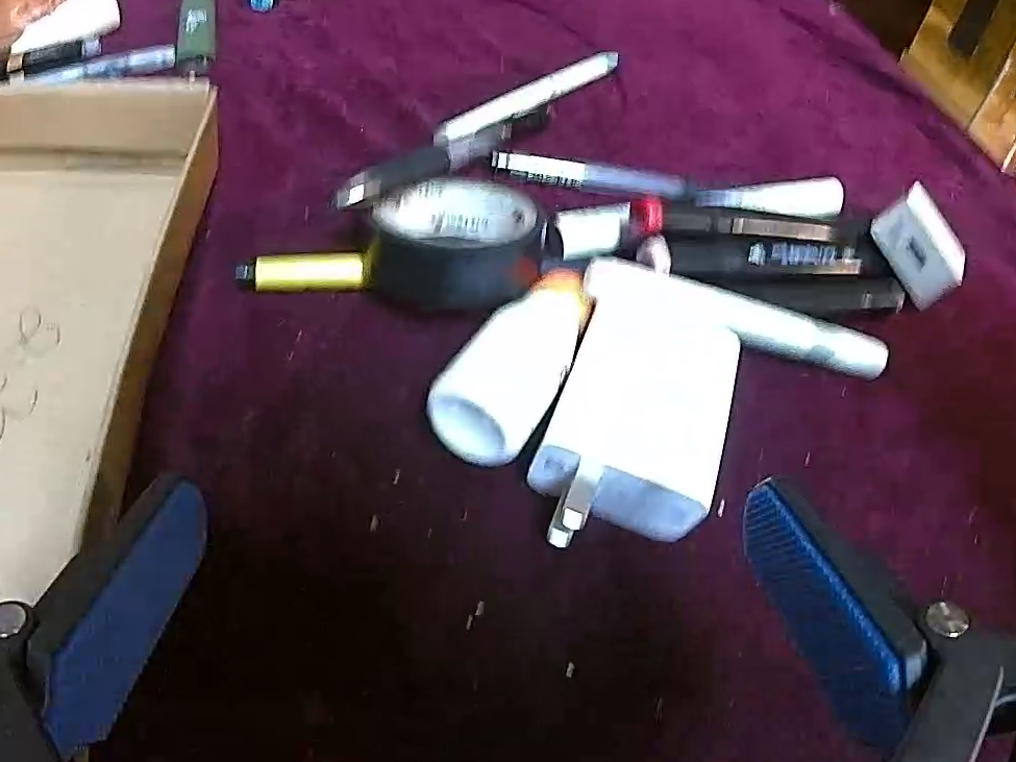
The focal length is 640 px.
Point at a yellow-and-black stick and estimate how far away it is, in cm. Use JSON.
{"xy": [306, 273], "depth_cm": 19.8}
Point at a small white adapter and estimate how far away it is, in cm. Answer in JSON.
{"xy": [917, 244], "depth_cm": 22.7}
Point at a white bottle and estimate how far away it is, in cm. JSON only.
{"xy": [511, 372], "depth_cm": 15.9}
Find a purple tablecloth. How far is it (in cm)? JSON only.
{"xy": [844, 28], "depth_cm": 48.1}
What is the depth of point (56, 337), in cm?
16.6
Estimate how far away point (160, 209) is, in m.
0.209
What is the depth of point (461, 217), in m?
0.205
